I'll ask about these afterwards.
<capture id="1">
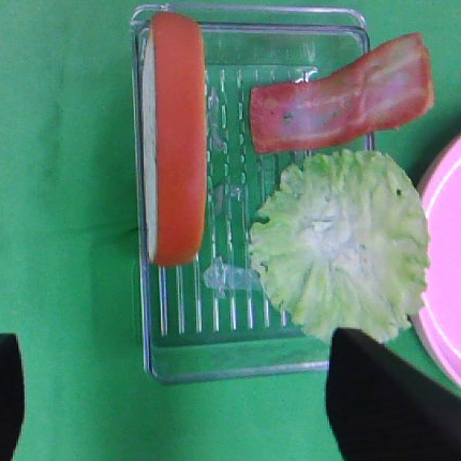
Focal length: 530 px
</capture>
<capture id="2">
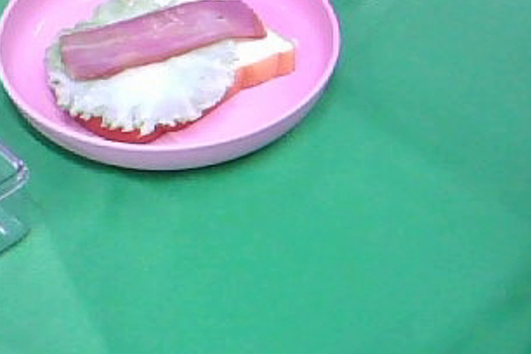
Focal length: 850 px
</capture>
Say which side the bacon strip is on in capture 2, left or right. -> Left.
